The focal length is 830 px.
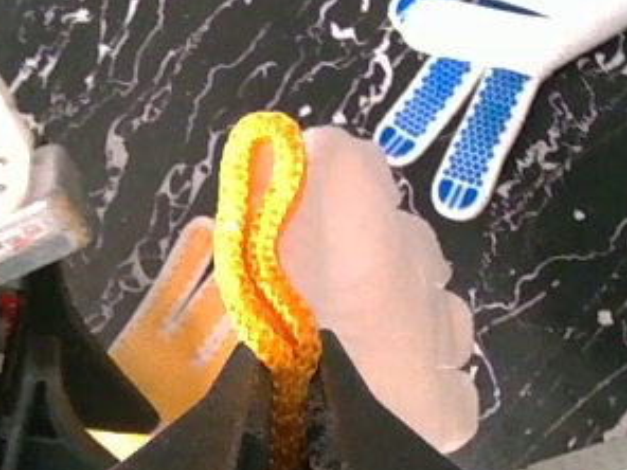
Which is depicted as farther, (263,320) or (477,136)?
(477,136)

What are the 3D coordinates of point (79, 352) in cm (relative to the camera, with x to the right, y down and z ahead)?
(-10.7, 5.4, 37.8)

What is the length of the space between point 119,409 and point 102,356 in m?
0.031

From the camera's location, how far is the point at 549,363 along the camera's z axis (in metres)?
0.373

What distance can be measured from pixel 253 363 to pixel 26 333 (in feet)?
0.708

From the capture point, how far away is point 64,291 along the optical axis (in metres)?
0.365

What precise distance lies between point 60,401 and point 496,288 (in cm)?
20.2

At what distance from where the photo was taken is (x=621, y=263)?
0.371 m

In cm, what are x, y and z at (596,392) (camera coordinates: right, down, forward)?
(12.4, 6.9, 36.2)

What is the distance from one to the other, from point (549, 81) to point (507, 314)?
0.115 metres

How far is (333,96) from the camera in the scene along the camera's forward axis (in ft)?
1.467

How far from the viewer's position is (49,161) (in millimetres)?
287

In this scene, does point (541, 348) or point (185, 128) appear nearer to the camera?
point (541, 348)

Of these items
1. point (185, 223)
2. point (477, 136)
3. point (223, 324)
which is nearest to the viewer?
point (477, 136)

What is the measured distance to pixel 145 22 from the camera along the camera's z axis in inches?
20.11

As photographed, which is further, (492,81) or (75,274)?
(75,274)

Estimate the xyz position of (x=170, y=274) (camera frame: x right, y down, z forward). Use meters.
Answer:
(-0.079, 0.022, 0.458)

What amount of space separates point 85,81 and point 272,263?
42.8 centimetres

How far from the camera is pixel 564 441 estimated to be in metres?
0.363

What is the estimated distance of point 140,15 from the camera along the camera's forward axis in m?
0.514

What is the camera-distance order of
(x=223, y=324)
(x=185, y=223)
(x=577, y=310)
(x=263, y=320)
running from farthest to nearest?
1. (x=185, y=223)
2. (x=223, y=324)
3. (x=577, y=310)
4. (x=263, y=320)

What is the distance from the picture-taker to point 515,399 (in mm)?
375

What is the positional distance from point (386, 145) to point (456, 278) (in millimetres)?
78
